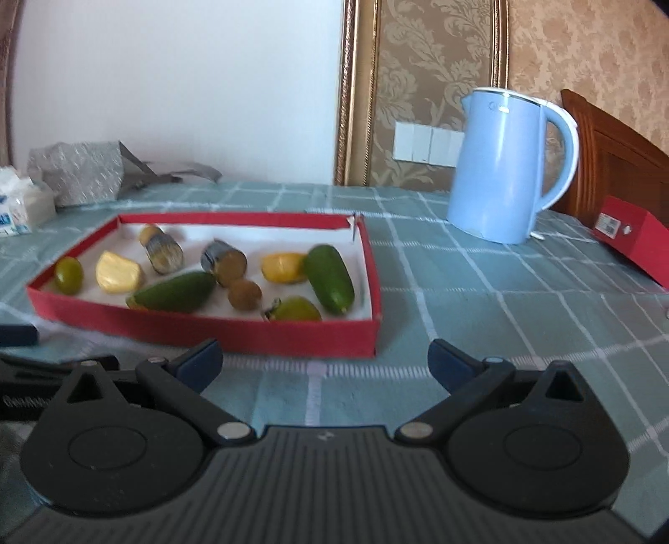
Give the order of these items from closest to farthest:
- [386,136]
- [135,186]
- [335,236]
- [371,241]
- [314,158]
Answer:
[335,236], [371,241], [135,186], [386,136], [314,158]

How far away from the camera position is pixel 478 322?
0.249 meters

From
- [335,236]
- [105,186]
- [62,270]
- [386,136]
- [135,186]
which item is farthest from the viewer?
[386,136]

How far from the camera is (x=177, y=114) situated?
2.299ft

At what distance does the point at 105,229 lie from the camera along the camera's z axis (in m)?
0.320

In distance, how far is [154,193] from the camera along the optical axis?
54.8cm

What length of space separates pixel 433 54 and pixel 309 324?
0.689 meters

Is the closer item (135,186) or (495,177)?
(495,177)

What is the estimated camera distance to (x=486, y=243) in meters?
0.414

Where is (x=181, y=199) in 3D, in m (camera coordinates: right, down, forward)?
(-0.256, -0.117, 0.508)

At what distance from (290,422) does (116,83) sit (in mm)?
973

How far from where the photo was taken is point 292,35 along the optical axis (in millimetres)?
619

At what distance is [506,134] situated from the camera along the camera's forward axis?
37.1 centimetres

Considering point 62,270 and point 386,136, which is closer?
point 62,270

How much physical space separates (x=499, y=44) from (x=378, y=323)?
0.768 m

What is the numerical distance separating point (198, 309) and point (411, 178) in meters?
0.600

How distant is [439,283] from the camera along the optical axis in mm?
306

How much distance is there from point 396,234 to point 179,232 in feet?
0.933

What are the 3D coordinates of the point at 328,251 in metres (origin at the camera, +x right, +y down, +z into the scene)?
(0.003, -0.011, 0.271)

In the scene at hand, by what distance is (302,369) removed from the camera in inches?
7.84

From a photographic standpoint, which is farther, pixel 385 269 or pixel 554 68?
pixel 554 68

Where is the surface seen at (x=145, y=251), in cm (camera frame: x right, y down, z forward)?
(-21.2, -1.5, 32.4)

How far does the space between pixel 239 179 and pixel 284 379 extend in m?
0.697
